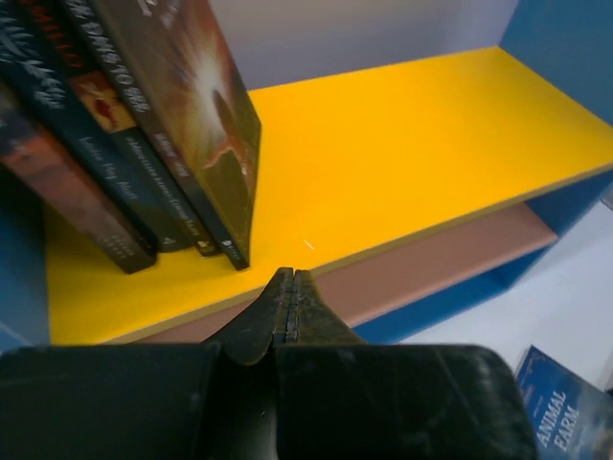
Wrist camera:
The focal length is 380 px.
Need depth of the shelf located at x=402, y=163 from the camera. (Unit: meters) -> Roughly 0.301 meters from the viewpoint.
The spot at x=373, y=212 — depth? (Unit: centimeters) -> Estimated at 26.8 centimeters.
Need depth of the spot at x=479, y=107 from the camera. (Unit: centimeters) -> 35.7 centimeters from the camera.
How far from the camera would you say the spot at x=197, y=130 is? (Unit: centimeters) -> Roughly 18.3 centimeters.
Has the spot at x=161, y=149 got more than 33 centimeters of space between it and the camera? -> no
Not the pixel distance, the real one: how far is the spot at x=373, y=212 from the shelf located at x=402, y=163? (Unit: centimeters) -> About 6.1 centimeters, straight-line.
